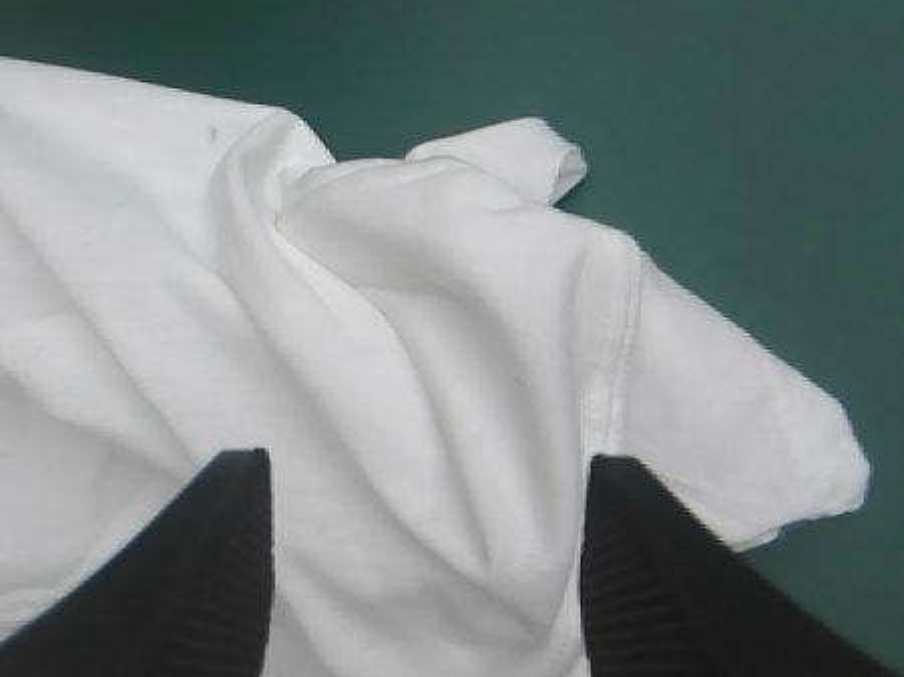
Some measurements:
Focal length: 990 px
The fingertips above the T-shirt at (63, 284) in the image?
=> No
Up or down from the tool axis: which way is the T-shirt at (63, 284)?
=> Down
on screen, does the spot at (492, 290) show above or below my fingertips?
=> Above
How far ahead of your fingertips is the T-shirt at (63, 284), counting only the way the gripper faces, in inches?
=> 6.0 inches
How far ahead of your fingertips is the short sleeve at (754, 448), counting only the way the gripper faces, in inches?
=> 4.7 inches
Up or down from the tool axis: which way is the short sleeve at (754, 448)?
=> Down
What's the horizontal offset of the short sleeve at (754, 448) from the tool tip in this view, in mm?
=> Right 85 millimeters
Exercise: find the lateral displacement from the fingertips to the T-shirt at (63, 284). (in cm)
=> Left 10.0 centimeters
